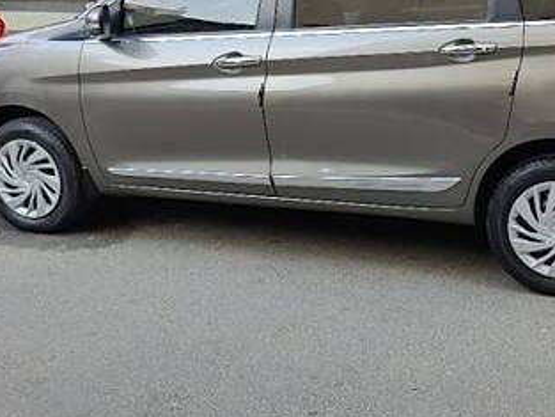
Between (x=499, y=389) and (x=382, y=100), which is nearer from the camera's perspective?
(x=499, y=389)

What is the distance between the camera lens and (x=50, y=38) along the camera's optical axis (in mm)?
5333

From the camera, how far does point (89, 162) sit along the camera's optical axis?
17.6ft

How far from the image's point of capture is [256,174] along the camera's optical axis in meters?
4.89

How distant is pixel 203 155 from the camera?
5.02m

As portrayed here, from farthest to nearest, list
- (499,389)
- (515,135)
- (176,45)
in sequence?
1. (176,45)
2. (515,135)
3. (499,389)

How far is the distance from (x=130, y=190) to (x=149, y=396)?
76.0 inches

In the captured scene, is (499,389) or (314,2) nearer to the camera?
(499,389)

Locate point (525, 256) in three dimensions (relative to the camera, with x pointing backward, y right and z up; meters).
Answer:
(-4.28, 1.18, -0.23)

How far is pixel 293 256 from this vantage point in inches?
198

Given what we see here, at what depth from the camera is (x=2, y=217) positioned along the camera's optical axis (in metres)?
5.88

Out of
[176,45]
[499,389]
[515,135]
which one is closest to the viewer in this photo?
[499,389]

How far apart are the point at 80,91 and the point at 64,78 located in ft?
0.40

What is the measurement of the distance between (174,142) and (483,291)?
1.85m

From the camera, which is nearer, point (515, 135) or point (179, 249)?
point (515, 135)

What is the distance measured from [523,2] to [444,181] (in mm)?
942

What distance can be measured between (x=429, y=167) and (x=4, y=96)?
255 cm

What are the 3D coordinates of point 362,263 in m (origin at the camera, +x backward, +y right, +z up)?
(-4.88, 0.46, -0.29)

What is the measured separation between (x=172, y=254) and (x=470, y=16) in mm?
2104

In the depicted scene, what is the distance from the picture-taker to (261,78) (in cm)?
470

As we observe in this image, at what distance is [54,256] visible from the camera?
524 centimetres

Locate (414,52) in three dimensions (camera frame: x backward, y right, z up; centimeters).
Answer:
(-430, 65, 75)

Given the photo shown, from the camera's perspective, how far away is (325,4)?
4580mm
